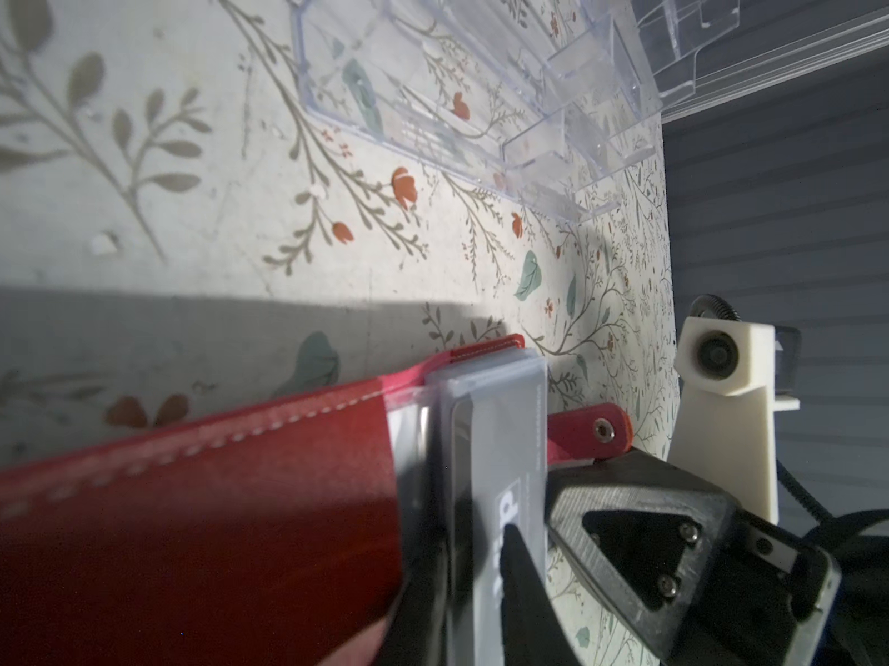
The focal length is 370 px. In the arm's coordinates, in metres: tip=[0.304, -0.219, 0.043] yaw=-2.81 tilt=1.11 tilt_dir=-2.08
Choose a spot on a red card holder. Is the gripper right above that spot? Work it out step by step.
Red card holder: at (204, 542)
Going straight down, the gripper lands at: (467, 543)
Error right in the picture ≈ -0.055 m
Error up in the picture ≈ 0.013 m
Picture right, in the arm's axes = (cos(yaw), sin(yaw)) = (cos(-2.81), sin(-2.81)) = (-0.946, -0.326)
Picture up, in the arm's axes = (-sin(yaw), cos(yaw)) = (0.326, -0.946)
Move = error right · picture right + error up · picture up = -0.055 · (-0.946, -0.326) + 0.013 · (0.326, -0.946) = (0.056, 0.006) m
Goal = tip + move = (0.304, -0.219) + (0.056, 0.006) = (0.360, -0.213) m
Length of the move = √(0.056² + 0.006²) = 0.056 m
Lined up (within 0.02 m)? 0.056 ≥ 0.02, so no
